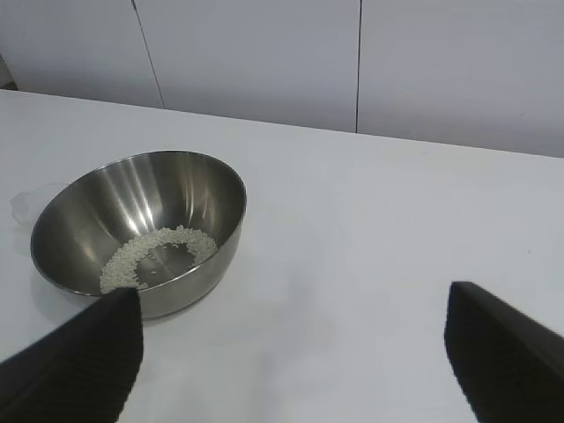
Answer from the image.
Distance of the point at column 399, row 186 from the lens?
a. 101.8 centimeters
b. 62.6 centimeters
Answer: b
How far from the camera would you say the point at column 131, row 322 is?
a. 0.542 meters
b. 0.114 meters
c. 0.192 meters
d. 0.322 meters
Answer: b
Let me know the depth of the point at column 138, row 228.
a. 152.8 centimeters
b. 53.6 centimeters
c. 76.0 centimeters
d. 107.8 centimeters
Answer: b
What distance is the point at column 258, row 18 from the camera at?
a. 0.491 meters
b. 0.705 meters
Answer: b
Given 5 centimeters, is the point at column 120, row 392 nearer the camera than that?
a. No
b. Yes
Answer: a
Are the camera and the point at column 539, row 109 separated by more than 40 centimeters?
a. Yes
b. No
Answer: a
